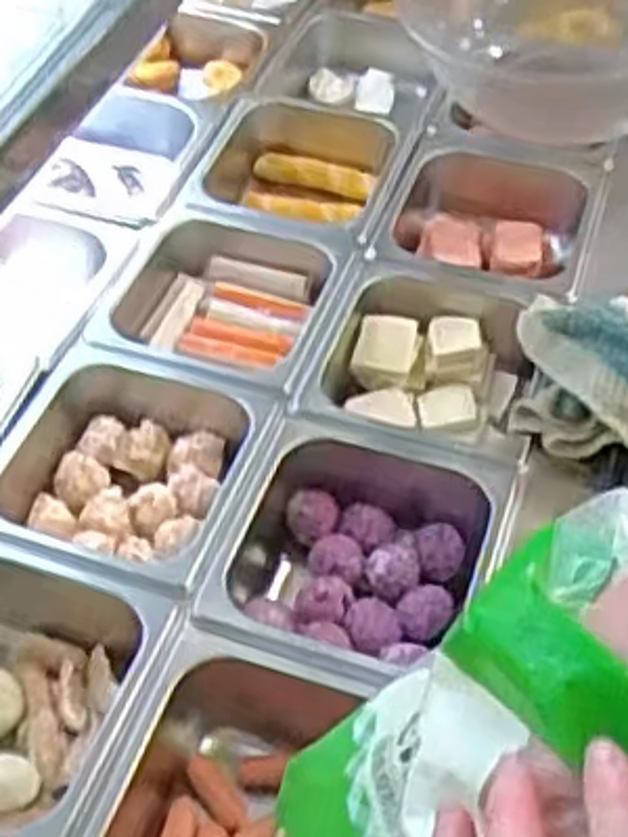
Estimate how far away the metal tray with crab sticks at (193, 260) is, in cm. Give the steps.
Opposite edges: (83, 334), (346, 256)
Real size ≈ 20.8 cm
Apparent size = √((346 - 83)² + (334 - 256)²) = 274 px
Focal length ≈ 1190 px
Depth = focal length · real size / apparent size = 1190 · 20.8 / 274 = 90.3 cm
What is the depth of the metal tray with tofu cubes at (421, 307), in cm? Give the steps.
Opposite edges: (293, 391), (529, 443)
Real size ≈ 17.3 cm
Apparent size = √((529 - 293)² + (443 - 391)²) = 242 px
Depth = focal length · real size / apparent size = 1190 · 17.3 / 242 = 85.1 cm
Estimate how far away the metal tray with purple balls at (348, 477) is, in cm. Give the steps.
Opposite edges: (248, 479), (493, 565)
Real size ≈ 16.2 cm
Apparent size = √((493 - 248)² + (565 - 479)²) = 260 px
Depth = focal length · real size / apparent size = 1190 · 16.2 / 260 = 74.1 cm
